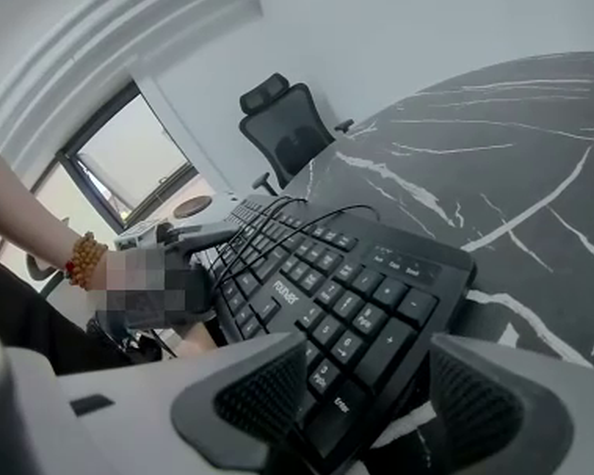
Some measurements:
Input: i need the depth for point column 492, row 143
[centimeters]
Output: approx. 19.0 cm
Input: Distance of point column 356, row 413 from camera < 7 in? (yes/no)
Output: yes
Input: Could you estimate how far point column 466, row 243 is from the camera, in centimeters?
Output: approx. 13.8 cm
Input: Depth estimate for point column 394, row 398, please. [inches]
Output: approx. 3.5 in
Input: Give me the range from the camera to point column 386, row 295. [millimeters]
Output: approx. 110 mm
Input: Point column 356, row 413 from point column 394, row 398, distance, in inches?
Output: approx. 0.7 in
